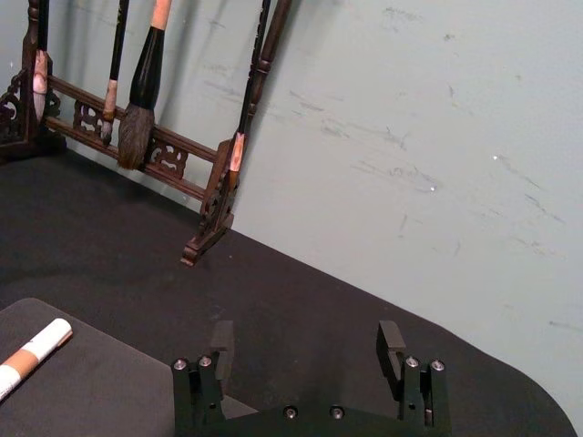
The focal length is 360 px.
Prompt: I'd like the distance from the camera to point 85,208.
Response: 38.4 cm

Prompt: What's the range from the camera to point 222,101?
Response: 39.7 cm

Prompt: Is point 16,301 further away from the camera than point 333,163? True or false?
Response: false

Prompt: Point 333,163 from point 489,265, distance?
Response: 19.3 cm

